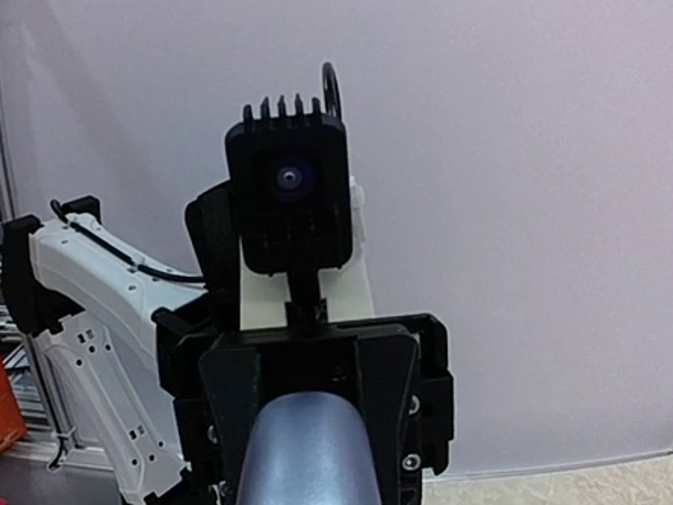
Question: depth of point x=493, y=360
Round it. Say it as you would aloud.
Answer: Sixty-five centimetres.

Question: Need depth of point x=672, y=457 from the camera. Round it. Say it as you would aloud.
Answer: Sixty-five centimetres.

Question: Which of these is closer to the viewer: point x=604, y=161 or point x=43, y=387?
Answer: Point x=604, y=161.

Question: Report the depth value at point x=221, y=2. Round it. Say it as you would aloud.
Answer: Fifty-one centimetres.

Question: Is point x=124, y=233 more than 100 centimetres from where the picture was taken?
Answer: Nope.

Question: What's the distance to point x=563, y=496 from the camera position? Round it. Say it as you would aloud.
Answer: Sixty-one centimetres.

